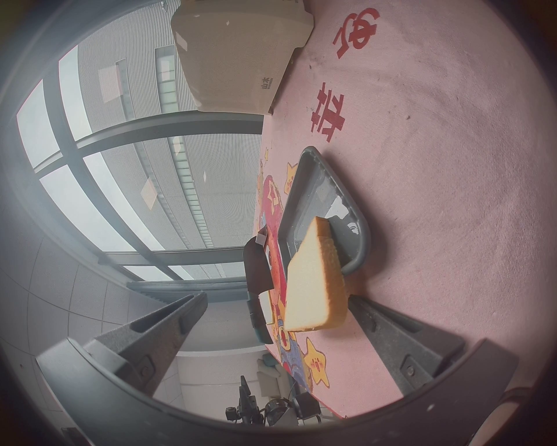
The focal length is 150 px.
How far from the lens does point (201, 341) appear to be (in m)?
2.722

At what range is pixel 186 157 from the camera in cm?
75.5

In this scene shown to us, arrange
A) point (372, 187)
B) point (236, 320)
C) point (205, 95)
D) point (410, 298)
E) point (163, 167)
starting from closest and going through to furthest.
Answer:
point (410, 298)
point (372, 187)
point (205, 95)
point (163, 167)
point (236, 320)

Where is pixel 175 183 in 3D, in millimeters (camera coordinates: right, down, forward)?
(-689, -262, 878)

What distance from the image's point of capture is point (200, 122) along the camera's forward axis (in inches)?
21.14

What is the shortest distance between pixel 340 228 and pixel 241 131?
0.706 metres

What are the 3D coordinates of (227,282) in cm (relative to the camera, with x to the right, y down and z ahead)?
(-79.2, 92.6, 217.2)

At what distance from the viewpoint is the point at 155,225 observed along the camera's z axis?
1.144 metres

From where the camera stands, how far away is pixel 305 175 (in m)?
0.142

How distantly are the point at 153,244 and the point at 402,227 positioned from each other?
1976 mm

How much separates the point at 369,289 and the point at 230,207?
118.6 centimetres

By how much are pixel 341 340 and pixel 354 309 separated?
0.045m

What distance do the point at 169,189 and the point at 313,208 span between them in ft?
3.652

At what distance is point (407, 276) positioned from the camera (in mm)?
56

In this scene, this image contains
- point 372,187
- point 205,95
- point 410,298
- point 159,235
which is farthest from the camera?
point 159,235

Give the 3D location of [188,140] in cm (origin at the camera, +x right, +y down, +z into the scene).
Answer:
(-49.0, -44.9, 68.0)

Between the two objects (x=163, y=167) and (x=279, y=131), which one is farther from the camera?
(x=163, y=167)

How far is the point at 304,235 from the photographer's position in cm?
16.7

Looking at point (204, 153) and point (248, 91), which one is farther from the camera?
point (204, 153)

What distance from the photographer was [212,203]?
109.9 centimetres

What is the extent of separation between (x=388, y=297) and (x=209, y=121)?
767 millimetres

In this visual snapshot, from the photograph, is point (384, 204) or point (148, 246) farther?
point (148, 246)

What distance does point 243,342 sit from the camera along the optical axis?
2943 millimetres
